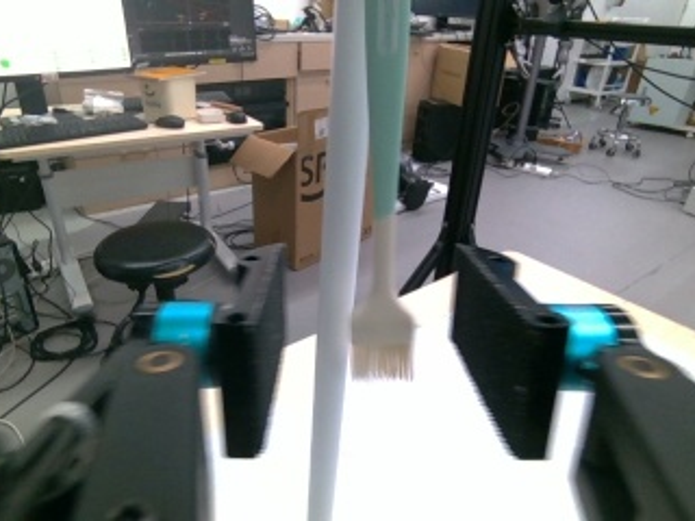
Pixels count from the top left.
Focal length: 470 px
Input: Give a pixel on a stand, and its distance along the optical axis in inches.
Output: (339, 261), 9.2 inches
